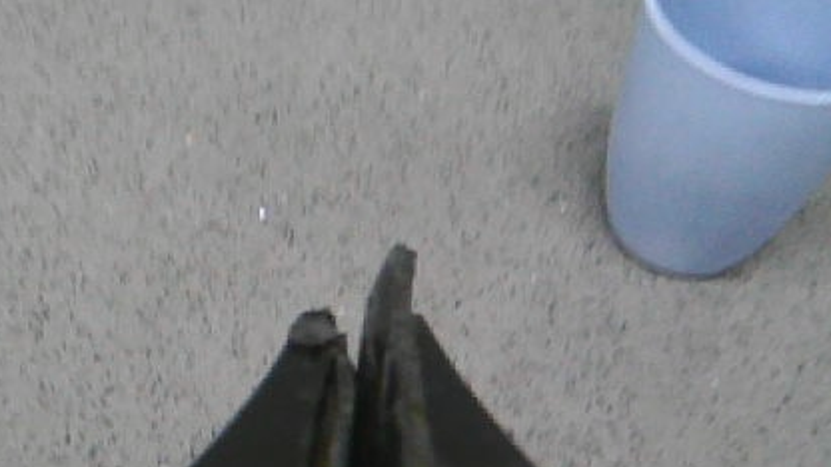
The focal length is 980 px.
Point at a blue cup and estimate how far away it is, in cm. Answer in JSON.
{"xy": [772, 50], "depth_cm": 34.2}
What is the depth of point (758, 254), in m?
0.366
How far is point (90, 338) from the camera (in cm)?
32.3
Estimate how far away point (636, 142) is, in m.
0.321
